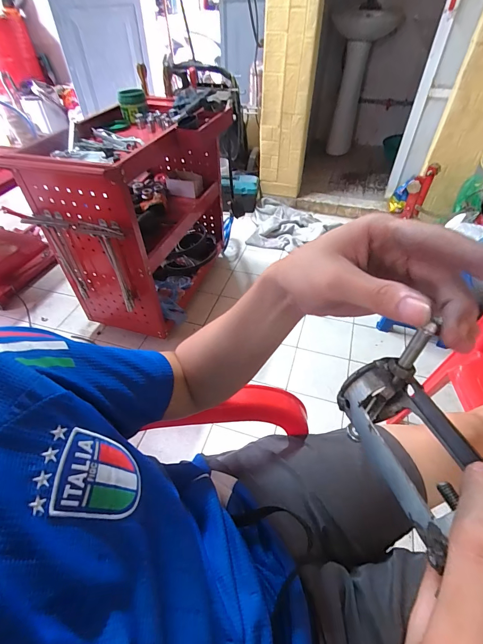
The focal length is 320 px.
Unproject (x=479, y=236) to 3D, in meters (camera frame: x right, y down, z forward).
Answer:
(0.906, -0.329, 1.258)

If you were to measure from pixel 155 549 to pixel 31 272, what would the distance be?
1.495m

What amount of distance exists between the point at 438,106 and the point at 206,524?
183.8 cm

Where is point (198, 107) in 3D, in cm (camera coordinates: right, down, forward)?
(-13.6, -67.7, 100.7)

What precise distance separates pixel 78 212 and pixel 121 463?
806 mm

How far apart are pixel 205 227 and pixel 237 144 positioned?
0.640 meters

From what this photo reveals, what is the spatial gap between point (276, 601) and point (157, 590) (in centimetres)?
15.9

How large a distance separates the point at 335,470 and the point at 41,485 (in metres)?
0.383

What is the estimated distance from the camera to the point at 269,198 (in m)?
1.902

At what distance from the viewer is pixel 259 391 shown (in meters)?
0.500

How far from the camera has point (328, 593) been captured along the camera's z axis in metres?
0.371

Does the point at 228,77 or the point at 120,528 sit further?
the point at 228,77

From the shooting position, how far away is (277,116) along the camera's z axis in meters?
1.610

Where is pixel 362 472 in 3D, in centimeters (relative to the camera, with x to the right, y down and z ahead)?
(16.9, 21.1, 46.2)

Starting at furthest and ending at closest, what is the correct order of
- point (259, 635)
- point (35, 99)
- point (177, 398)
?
point (35, 99)
point (177, 398)
point (259, 635)

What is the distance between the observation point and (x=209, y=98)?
1.020m

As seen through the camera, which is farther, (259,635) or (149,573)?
(259,635)

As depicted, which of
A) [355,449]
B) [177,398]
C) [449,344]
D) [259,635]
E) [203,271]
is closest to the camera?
[449,344]

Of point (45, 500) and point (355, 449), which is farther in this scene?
point (355, 449)

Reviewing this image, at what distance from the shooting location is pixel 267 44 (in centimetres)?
135.0

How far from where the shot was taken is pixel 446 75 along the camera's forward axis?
135.3 cm

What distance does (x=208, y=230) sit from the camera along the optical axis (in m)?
1.543

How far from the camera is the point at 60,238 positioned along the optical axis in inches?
37.55
